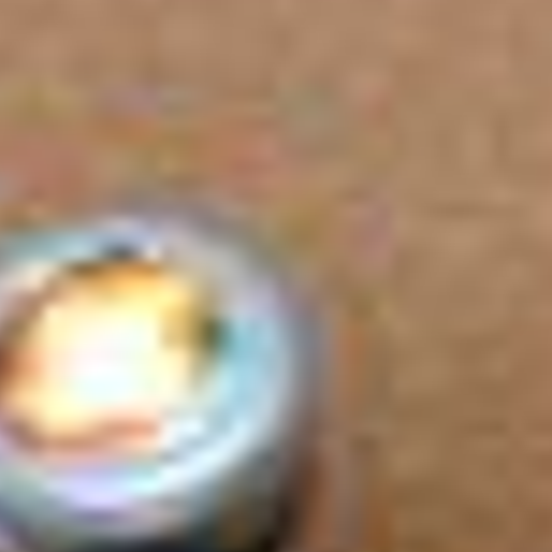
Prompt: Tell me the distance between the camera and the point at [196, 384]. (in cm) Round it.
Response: approx. 25 cm

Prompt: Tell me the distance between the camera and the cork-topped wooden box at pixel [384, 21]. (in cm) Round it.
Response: approx. 36 cm

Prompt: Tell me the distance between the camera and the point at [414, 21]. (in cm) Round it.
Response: approx. 36 cm

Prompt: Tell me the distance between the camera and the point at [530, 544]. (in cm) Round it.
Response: approx. 28 cm

